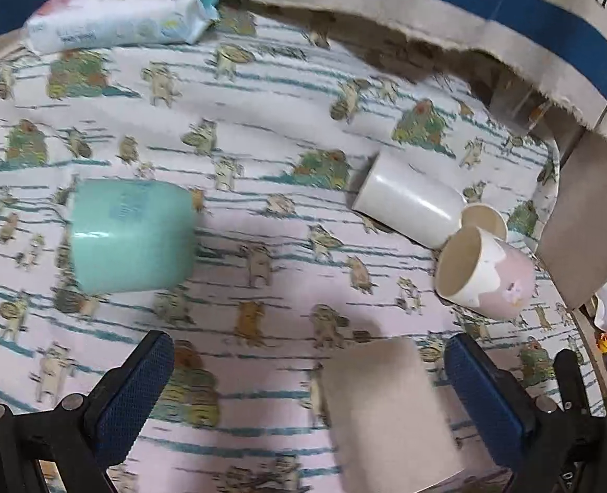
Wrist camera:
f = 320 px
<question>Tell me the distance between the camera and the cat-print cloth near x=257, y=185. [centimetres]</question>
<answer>37.1</answer>
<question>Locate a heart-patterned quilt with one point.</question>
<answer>No heart-patterned quilt in view</answer>
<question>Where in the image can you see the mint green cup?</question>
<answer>x=132, y=242</answer>
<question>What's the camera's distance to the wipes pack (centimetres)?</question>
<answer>20.3</answer>
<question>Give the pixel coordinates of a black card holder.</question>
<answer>Black card holder not visible</answer>
